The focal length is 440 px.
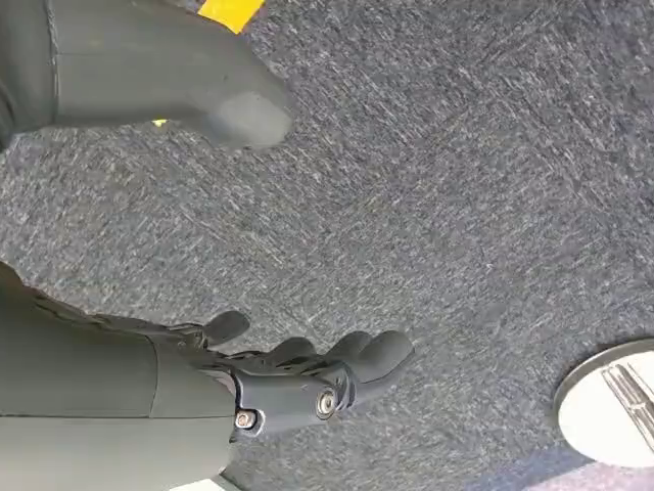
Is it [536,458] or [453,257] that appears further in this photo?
[536,458]

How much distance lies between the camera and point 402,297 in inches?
31.37

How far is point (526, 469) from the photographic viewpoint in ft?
3.135

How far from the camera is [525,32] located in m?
0.594

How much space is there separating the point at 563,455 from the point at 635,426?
15.4 centimetres

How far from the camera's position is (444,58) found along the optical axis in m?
0.613

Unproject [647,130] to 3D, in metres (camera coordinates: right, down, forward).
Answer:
(0.443, -0.160, 0.646)

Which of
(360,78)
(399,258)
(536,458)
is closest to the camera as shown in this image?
(360,78)

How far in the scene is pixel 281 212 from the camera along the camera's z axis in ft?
2.409

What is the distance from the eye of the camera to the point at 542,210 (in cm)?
70.7

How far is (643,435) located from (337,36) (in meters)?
0.866

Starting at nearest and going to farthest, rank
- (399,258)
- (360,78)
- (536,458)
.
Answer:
(360,78) → (399,258) → (536,458)

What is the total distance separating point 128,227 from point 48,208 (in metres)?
0.150

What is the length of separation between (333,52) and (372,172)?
183 millimetres

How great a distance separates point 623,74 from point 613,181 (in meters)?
0.151

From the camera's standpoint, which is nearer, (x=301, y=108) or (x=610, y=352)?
(x=301, y=108)

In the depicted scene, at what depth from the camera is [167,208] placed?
743mm

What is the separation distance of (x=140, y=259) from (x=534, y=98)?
69.0cm

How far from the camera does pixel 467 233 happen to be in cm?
73.2

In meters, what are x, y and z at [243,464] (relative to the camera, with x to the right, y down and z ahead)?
(-0.195, 0.511, 1.011)

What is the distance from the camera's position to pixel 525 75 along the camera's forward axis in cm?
61.8

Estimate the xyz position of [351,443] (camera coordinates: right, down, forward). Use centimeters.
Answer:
(5.1, 43.3, 96.8)

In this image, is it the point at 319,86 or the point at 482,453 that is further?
the point at 482,453
